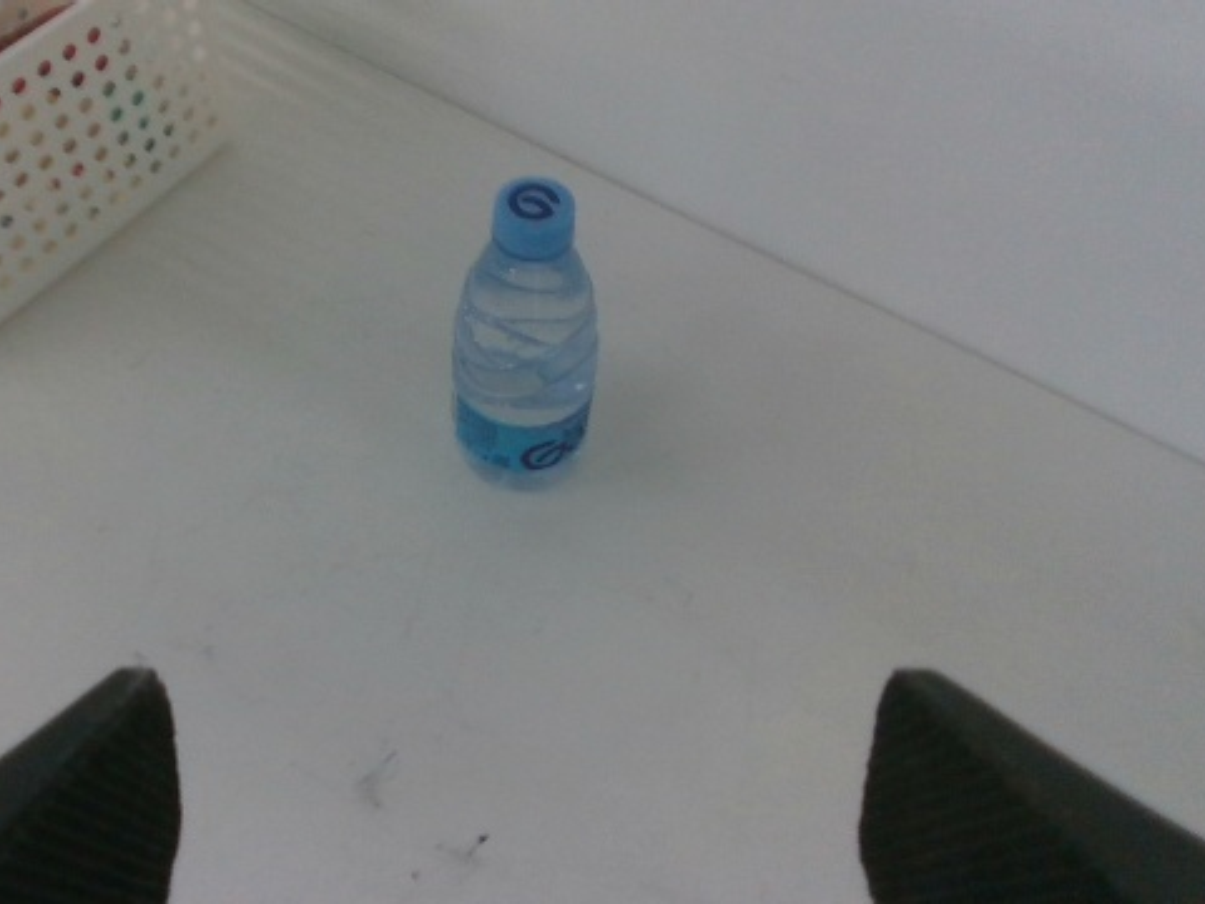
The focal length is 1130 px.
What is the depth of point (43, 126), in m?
0.552
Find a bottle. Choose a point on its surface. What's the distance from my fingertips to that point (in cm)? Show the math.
Where the fingertips would meet: at (523, 752), depth ~ 11.9 cm
Bottle: at (523, 322), depth ~ 47.3 cm
Ahead = object depth - fingertip depth = 47.3 - 11.9 = 35.4 cm
Right of the fingertips ~ 2.0 cm
Down from the fingertips ~ -8.4 cm
Distance = sqrt(ahead**2 + right**2 + down**2) = sqrt(35.4**2 + 2.0**2 + (-8.4)**2) = 36.4 cm
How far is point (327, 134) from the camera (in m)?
0.690
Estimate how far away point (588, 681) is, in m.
0.506
